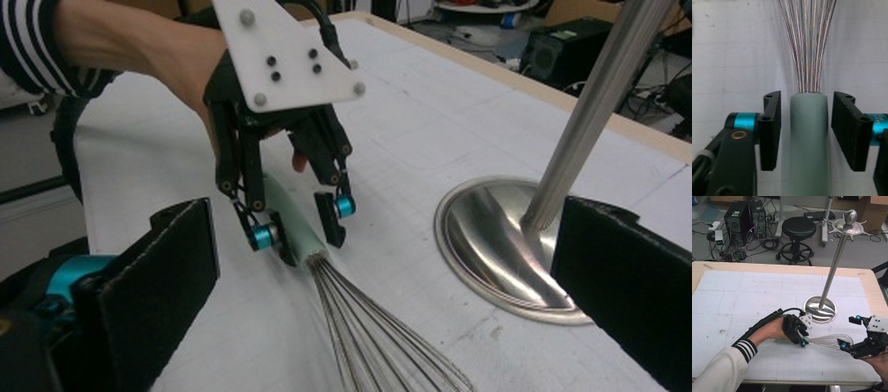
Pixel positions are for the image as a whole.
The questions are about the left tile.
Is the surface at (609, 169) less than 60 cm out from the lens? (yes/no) yes
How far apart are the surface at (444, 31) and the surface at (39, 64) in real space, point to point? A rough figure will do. 260 cm
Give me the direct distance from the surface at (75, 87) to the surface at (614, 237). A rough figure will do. 34 cm
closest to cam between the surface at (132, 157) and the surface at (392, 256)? the surface at (392, 256)
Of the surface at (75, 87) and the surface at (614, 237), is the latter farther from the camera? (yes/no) no
